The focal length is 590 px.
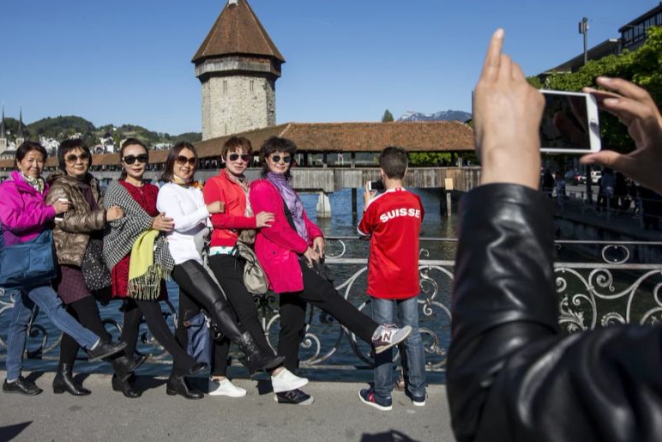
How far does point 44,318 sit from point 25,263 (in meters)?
8.36

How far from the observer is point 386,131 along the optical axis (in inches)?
1441

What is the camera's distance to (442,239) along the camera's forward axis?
17.3 feet

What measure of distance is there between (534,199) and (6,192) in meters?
4.11

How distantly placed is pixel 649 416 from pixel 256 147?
3629 centimetres

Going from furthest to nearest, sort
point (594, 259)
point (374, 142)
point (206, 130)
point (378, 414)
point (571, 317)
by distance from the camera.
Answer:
point (206, 130) > point (374, 142) > point (594, 259) > point (571, 317) > point (378, 414)

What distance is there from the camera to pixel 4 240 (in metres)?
4.20

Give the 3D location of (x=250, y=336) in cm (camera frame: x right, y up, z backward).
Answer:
(-54, -77, -395)

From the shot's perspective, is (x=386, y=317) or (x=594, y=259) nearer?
(x=386, y=317)

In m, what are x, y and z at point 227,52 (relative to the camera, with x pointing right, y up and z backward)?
(-8.50, 13.83, -48.13)

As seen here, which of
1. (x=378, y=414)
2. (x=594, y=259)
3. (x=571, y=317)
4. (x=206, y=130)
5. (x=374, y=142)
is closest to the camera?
(x=378, y=414)

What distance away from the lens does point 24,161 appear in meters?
4.37

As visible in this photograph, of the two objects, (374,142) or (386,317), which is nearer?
(386,317)

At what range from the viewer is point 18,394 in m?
4.13

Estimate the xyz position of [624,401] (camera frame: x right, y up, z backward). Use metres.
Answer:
(0.35, -0.21, -0.71)

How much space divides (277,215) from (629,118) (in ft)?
10.3

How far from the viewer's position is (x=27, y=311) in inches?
169

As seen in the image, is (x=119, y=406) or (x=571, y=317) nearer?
(x=119, y=406)

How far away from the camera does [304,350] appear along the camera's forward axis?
10097 mm

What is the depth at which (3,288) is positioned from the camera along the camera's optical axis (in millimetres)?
4503

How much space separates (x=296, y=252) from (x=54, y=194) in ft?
6.04

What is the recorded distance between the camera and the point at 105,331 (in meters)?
4.32

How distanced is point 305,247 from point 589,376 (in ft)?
11.0
